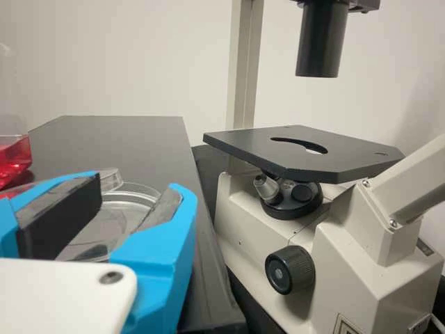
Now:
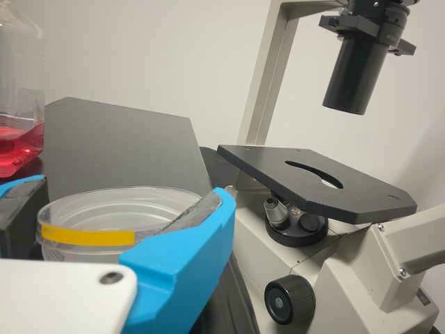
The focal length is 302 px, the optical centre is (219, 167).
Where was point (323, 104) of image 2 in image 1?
[296, 74]
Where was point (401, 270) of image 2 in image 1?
[391, 221]
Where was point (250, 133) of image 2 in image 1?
[236, 117]
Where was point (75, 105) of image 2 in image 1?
[68, 121]
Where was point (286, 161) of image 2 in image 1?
[271, 138]
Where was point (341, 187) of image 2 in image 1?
[326, 152]
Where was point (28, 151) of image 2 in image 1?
[15, 165]
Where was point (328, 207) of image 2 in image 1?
[308, 170]
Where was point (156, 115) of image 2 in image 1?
[147, 118]
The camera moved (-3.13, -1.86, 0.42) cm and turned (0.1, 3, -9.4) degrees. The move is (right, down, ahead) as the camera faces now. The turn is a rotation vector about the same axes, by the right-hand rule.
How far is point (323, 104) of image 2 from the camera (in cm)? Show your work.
Match in image 1: (296, 74)
Lens distortion: small
Without the rotation = (296, 74) rotated by (-0.1, -3, 9.4) degrees = (293, 88)
Shift in x = 293 - 323 = -30 px
Pixels from centre = 293 - 219 = 74 px
Depth = (focal length · move right - pixels from centre · move ahead) / shift = (302 · (-3.13) - 74 · 0.42) / (-30) = (-945.26 - 31.08) / (-30) = -976.34 / (-30) = 32.5 cm
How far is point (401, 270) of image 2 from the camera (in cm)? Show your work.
Match in image 1: (391, 221)
Lens distortion: small
Without the rotation = (391, 221) rotated by (-0.1, -3, 9.4) degrees = (360, 245)
Shift in x = 360 - 401 = -41 px
Pixels from centre = 360 - 219 = 141 px
Depth = (focal length · move right - pixels from centre · move ahead) / shift = (302 · (-3.13) - 141 · 0.42) / (-41) = (-945.26 - 59.22) / (-41) = -1004.48 / (-41) = 24.5 cm
